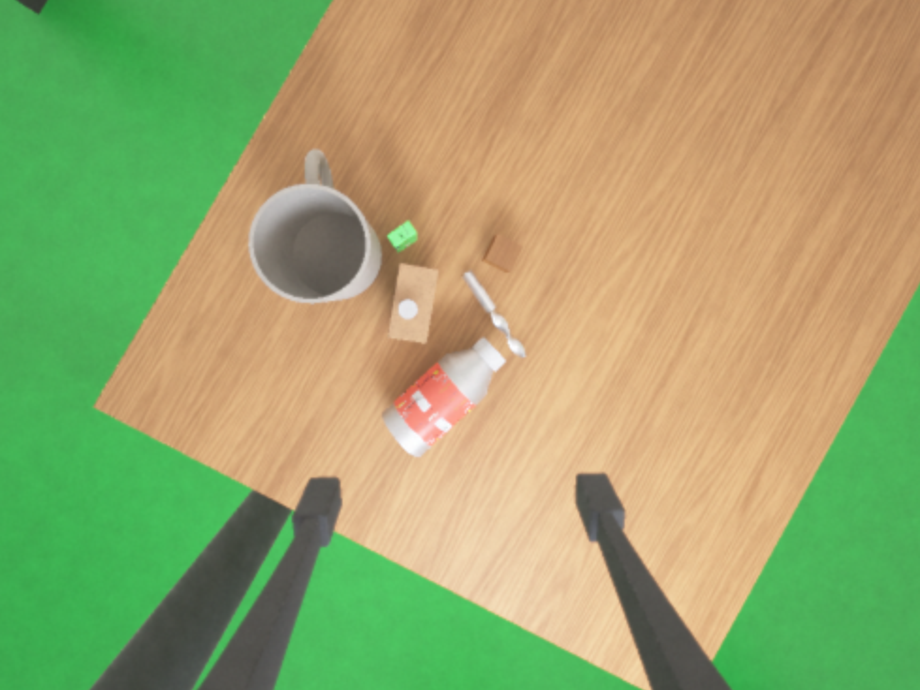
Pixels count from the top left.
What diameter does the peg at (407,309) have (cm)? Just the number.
1.5

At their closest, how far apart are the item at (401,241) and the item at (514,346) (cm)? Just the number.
5.4

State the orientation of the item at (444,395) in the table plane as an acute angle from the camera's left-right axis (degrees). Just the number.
42

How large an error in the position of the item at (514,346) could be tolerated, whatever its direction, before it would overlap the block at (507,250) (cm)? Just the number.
1.4

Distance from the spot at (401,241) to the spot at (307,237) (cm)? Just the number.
10.7

